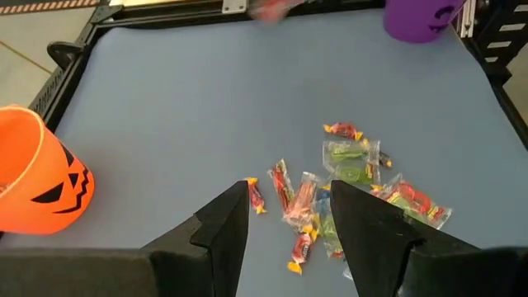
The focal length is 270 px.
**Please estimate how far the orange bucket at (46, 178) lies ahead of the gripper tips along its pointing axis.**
0.18 m

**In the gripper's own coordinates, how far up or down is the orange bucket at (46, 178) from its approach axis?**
down by 0.08 m

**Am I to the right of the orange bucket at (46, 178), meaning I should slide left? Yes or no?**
yes

